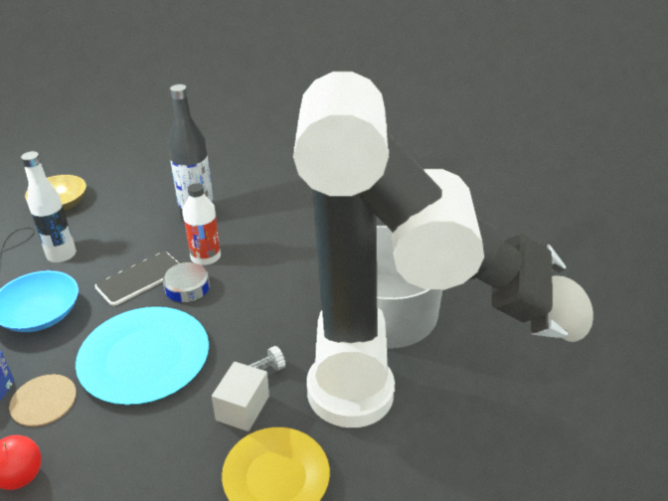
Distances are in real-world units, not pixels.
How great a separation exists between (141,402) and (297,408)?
0.244 meters

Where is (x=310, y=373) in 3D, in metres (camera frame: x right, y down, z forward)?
(-0.037, 0.193, 1.032)

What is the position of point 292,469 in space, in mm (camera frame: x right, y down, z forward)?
(-59, 311, 930)

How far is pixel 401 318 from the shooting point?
3.547 feet

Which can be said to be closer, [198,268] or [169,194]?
[198,268]

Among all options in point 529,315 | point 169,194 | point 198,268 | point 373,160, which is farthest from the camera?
point 169,194

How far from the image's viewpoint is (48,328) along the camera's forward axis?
1155 mm

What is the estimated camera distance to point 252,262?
51.40 inches

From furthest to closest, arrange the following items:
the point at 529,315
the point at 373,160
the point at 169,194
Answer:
the point at 169,194 > the point at 529,315 > the point at 373,160

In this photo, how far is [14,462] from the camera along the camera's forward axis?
0.867 meters

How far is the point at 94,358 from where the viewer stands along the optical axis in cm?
108.6

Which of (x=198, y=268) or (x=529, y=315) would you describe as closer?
(x=529, y=315)

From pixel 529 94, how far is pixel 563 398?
1.114 m

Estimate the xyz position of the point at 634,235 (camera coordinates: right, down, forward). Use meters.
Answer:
(0.611, -0.031, 1.380)

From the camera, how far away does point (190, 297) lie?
1201 mm

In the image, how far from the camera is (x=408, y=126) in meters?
1.762

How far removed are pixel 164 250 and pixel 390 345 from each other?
0.522 metres

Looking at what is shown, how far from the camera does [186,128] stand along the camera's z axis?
4.209ft

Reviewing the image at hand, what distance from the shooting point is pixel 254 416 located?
997mm

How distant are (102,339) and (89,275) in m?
0.202

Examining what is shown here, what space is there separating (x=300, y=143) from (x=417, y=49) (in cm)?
161.7

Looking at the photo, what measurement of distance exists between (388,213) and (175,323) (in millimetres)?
543
